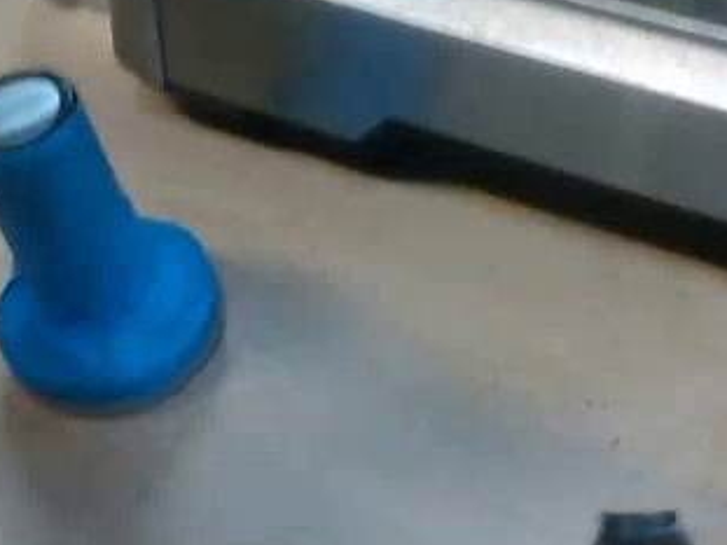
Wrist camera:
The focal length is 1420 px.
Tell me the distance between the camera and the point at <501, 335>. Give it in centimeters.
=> Around 31.7 centimetres.
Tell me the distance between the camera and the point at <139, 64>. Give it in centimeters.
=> Around 36.3 centimetres.
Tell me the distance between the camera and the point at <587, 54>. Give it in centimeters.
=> Around 29.4 centimetres.
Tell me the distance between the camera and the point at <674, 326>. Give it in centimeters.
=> Around 31.2 centimetres.
